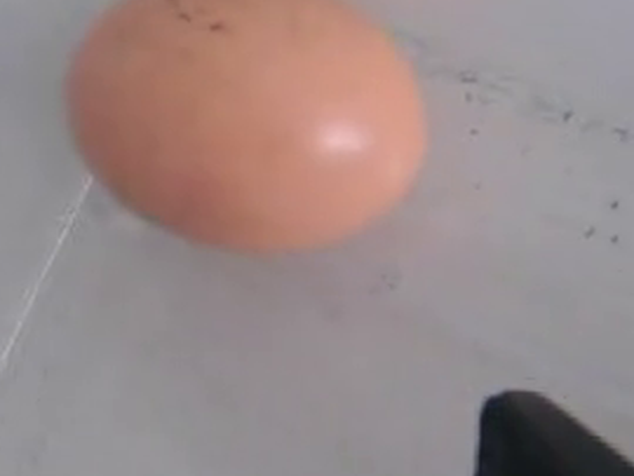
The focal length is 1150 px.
1. Say whether point column 630, row 287 sits closer to the lens than point column 45, row 160 does. (Y/N)
Y
2. Say whether point column 163, row 111 sits closer to the lens than point column 506, row 12 does. (Y/N)
Y
3. Say whether point column 299, row 460 sits closer to the lens than point column 226, row 87 does. (Y/N)
N
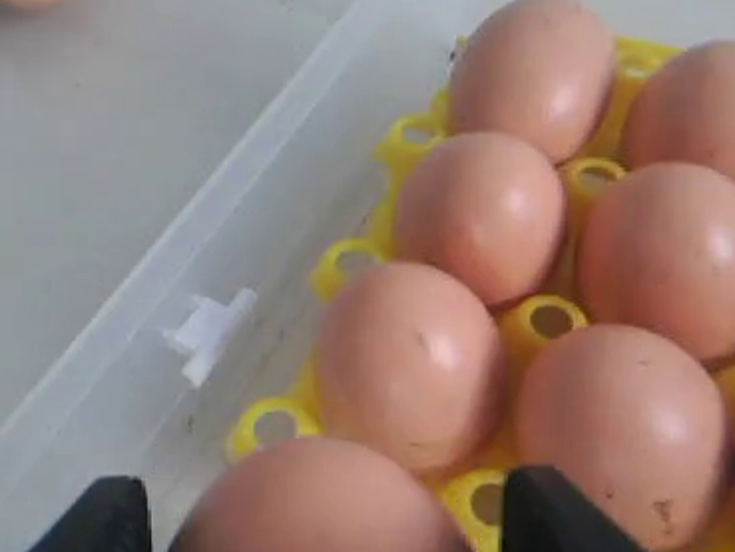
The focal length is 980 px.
4. Say whether point column 26, row 383 sits closer to the lens than point column 214, row 216 does. (Y/N)
N
5. Say whether point column 616, row 6 sits closer to the lens than point column 86, row 218 does. (Y/N)
N
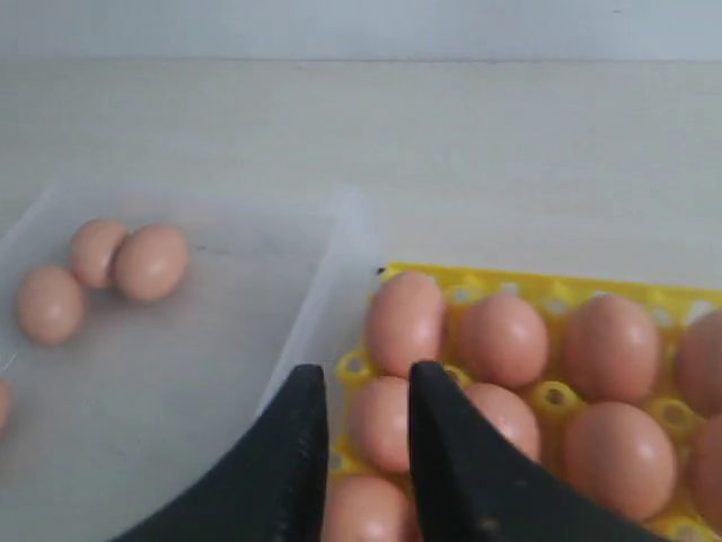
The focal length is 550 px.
6. Say whether point column 535, row 227 sits closer to the lens than point column 81, row 94 does. (Y/N)
Y
7. Say whether point column 457, row 35 sits closer to the lens than point column 309, row 353 does. (Y/N)
N
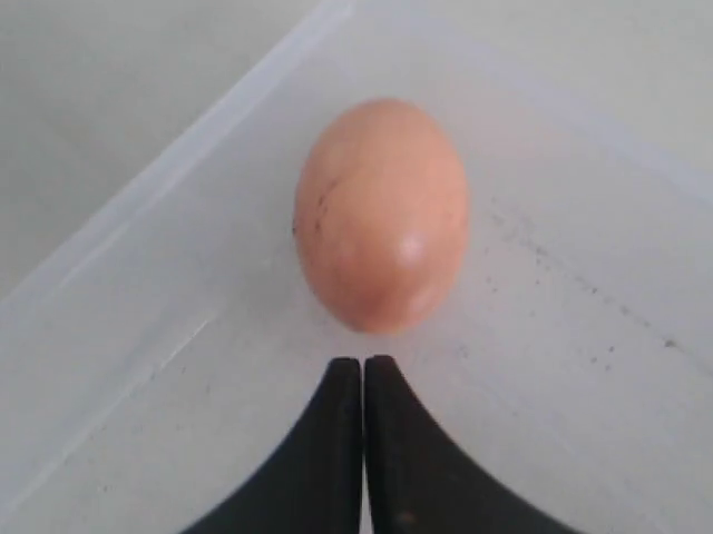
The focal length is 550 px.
8. Say whether point column 402, row 347 sits closer to the lens than point column 39, row 68 does. (Y/N)
Y
9. Say whether point column 461, row 273 sits closer to the lens than point column 421, row 20 does. (Y/N)
Y
